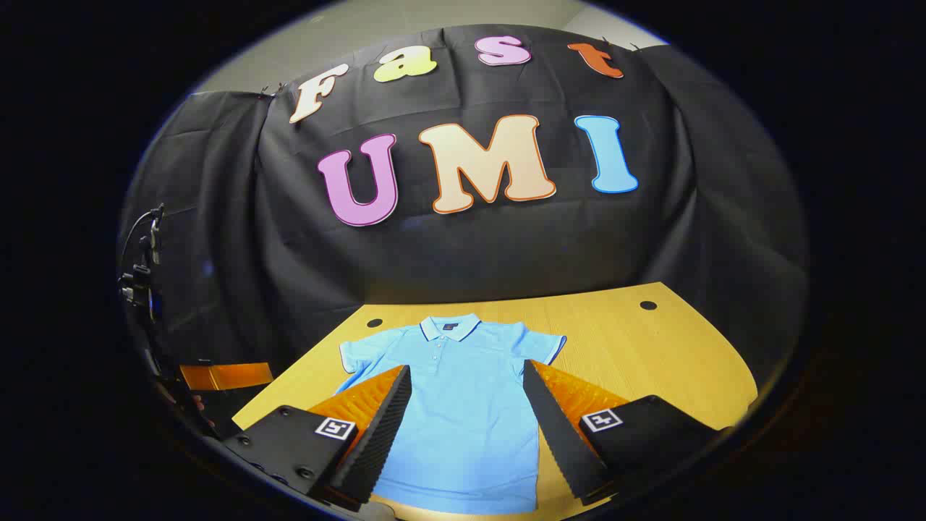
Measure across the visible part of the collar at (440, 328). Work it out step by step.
Physical size ≈ 15.1 cm
Opposite edges: (421, 330), (475, 326)
Size in pixels = sqrt((475 - 421)^2 + (330 - 326)^2) = 54 px
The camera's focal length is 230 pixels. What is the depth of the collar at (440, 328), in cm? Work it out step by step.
Depth = focal length * physical size / size in pixels = 230 * 15.1 / 54 = 64.3 cm
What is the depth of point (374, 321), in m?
0.686
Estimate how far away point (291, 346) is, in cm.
79.4
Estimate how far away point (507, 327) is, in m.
0.585
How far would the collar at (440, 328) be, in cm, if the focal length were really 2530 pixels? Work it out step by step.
Depth = focal length * physical size / size in pixels = 2530 * 15.1 / 54 = 707.5 cm
